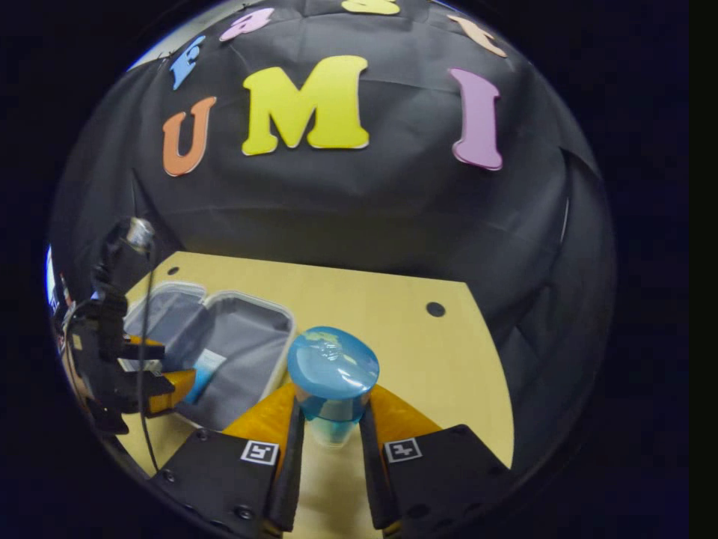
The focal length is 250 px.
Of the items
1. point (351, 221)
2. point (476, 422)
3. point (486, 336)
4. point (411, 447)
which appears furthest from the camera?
point (351, 221)

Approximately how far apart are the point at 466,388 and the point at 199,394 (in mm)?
470

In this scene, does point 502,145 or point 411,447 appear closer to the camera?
point 411,447

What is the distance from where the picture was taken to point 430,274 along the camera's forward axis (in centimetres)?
75.3

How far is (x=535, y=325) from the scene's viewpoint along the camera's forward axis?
794 mm

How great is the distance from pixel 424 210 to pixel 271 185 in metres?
0.427

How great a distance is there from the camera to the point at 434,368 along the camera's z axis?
0.412 metres

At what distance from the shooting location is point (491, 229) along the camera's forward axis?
2.146 feet

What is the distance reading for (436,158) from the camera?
1.841ft

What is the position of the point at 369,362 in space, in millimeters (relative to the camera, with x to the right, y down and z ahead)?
(5, 40, 87)

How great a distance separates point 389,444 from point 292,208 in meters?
0.679

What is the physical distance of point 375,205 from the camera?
25.39 inches

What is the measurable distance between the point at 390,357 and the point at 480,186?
21.83 inches

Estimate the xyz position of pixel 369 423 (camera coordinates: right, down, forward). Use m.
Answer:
(0.007, 0.075, 0.087)

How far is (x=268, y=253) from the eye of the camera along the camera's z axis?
29.00 inches

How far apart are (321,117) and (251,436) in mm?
690

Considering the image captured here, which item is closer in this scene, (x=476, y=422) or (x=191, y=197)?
(x=476, y=422)

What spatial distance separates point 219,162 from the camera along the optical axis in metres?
0.562

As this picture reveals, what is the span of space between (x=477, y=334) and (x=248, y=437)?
0.541 meters

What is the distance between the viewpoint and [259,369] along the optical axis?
36.2cm

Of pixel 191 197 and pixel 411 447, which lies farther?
pixel 191 197

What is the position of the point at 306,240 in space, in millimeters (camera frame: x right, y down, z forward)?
(-154, -100, 716)

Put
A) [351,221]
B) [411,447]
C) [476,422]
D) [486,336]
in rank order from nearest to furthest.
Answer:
[411,447], [476,422], [486,336], [351,221]
